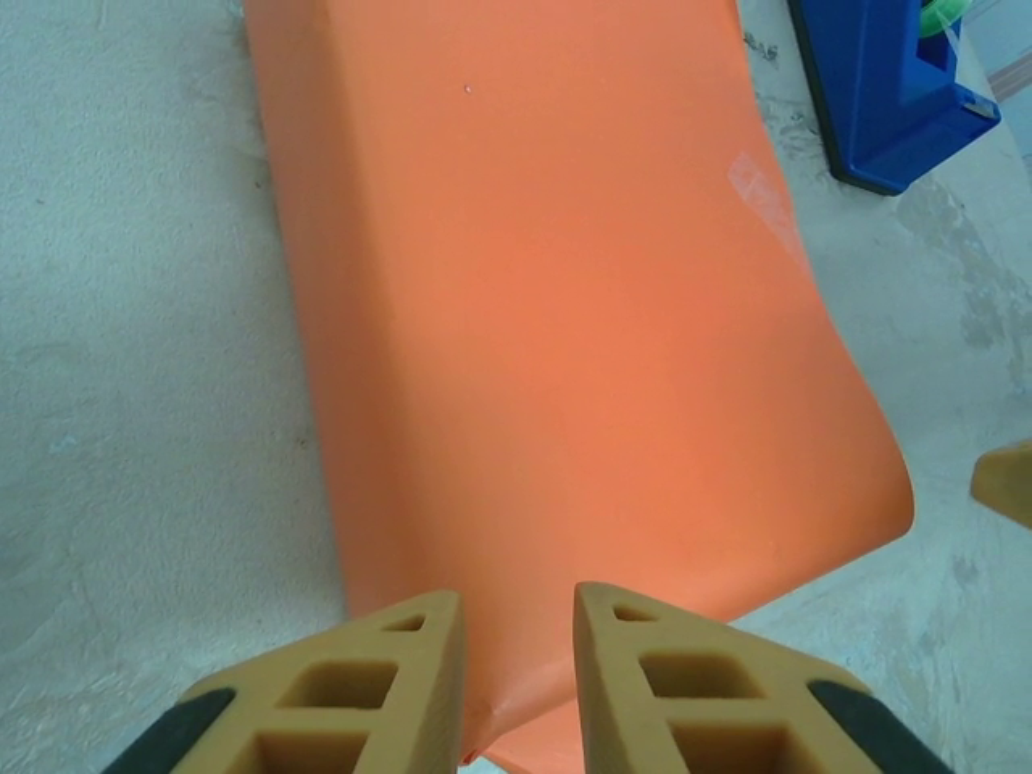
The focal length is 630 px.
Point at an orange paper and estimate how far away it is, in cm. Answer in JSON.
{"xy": [582, 374], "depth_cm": 14.1}
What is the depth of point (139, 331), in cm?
16.8
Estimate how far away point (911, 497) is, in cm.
18.3
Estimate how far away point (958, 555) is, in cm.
32.3
